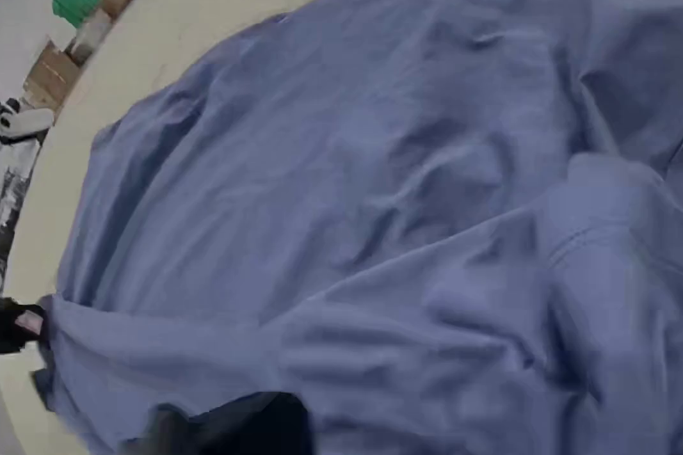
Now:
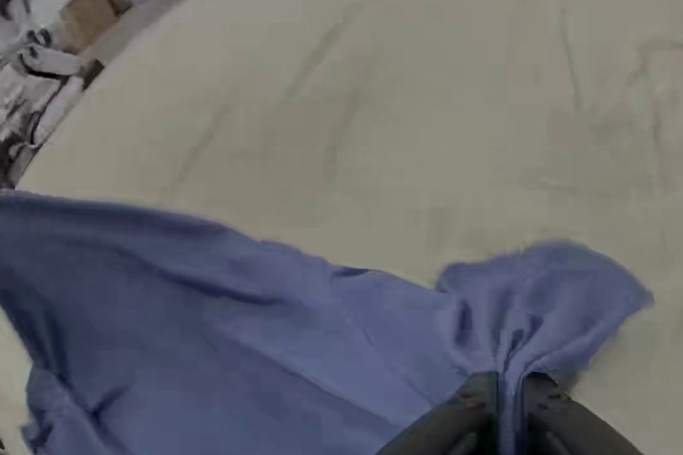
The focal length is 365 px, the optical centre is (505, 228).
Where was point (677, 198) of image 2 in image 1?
out of view
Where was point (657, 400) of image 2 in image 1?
out of view
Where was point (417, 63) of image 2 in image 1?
out of view
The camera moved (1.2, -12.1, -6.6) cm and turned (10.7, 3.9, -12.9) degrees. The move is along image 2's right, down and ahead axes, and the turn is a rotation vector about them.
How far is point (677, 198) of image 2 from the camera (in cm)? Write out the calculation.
In image 1: out of view, so can't triangulate
Estimated depth ~ 34.4 cm
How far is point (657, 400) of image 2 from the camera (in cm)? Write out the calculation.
In image 1: out of view, so can't triangulate
Estimated depth ~ 24.1 cm
